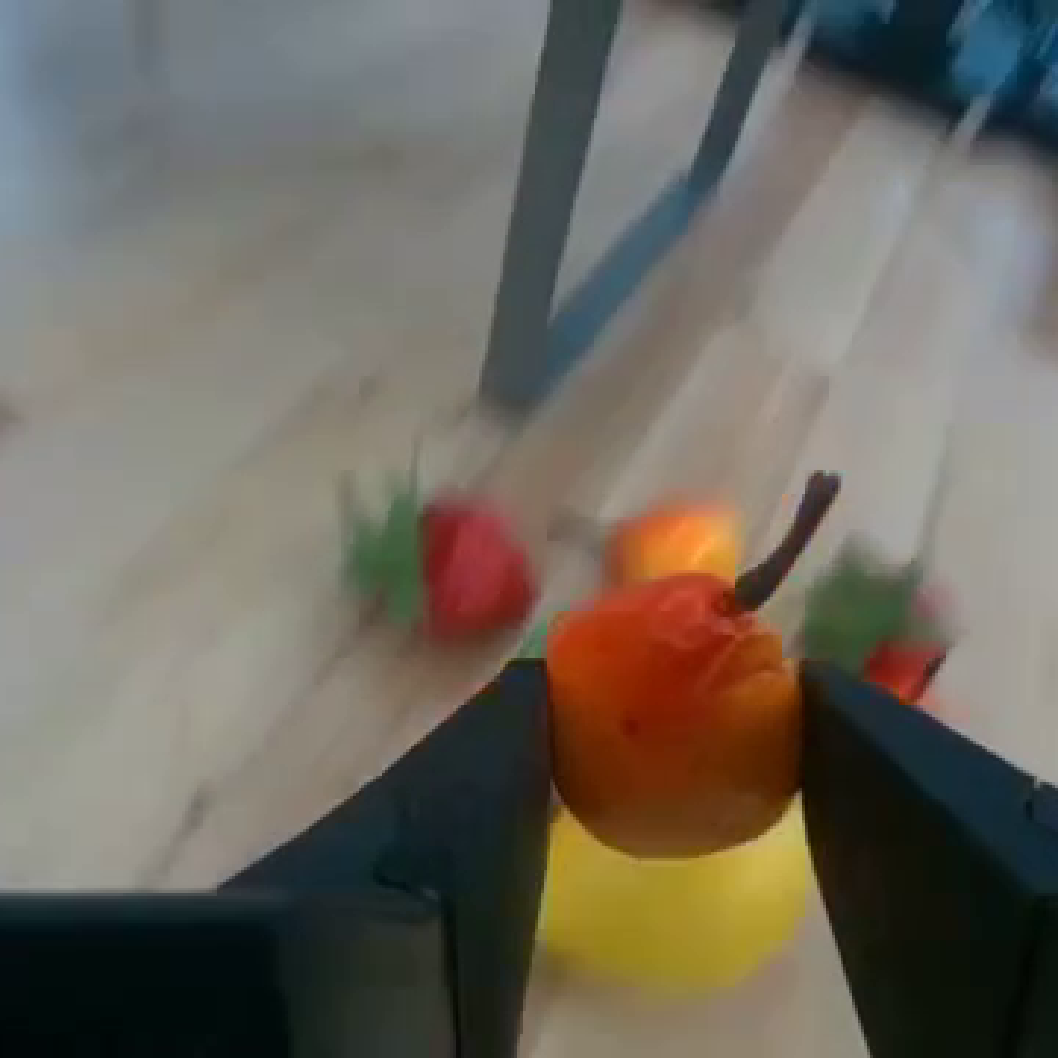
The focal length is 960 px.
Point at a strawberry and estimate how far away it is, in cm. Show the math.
Location: (433, 556)
Edges: (344, 557), (523, 550)
Apparent span = sqrt((523 - 344)^2 + (557 - 550)^2) = 179 px
True span ≈ 4.0 cm
Distance = focal length * true span / apparent span = 960 * 4.0 / 179 = 21.5 cm
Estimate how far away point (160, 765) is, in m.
0.188
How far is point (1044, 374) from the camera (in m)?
0.377
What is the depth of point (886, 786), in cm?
8.0
